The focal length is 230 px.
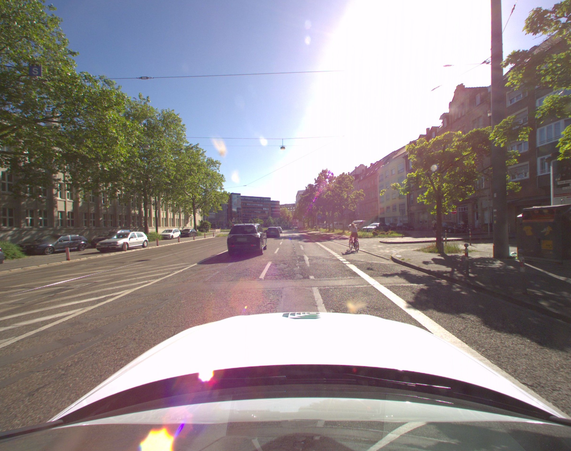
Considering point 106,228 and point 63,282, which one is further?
point 106,228

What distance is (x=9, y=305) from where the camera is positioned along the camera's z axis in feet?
17.7

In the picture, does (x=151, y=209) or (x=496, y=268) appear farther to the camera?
(x=151, y=209)

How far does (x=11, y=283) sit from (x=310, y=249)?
12.5 meters

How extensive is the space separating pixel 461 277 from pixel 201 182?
35.9 meters

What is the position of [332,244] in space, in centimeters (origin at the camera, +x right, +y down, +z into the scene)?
(374, 149, 1805)

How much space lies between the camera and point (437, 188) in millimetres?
11169

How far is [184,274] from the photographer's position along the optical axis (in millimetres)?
7801

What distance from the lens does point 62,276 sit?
847cm

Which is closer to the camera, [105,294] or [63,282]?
[105,294]

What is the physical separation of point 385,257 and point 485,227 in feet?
85.7

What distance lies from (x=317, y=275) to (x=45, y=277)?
9.58 meters

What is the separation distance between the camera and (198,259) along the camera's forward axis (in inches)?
451

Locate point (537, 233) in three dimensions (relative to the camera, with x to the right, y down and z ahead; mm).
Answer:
(7987, 255, 6818)

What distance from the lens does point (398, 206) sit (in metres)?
48.9

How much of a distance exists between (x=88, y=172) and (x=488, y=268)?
1133 inches

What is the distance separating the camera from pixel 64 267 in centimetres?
1090

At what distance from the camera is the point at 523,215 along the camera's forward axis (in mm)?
7341

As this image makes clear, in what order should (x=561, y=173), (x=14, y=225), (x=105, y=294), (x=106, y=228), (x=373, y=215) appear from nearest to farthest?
(x=105, y=294)
(x=561, y=173)
(x=14, y=225)
(x=106, y=228)
(x=373, y=215)

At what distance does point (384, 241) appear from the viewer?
17.4 m

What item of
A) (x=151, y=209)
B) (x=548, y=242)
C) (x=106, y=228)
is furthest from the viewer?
(x=151, y=209)

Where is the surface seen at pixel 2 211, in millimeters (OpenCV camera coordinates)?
(-27644, -1324, 24136)

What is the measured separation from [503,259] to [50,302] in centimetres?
1336
